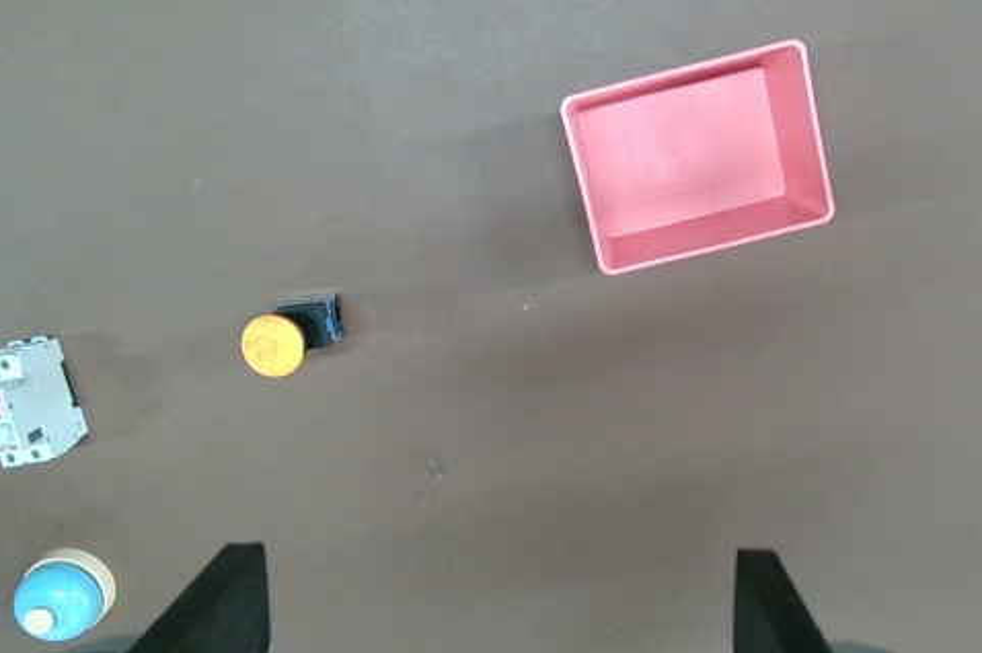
EE-frame delta to the pink-red box located at (701, 159) (cm): 11 right, 10 up, 38 forward
forward distance from the fingertips along the gripper's pointing direction to the yellow button located at (272, 337) (cm): 32
sideways offset of the yellow button located at (272, 337) from fingertips (cm): 16 left
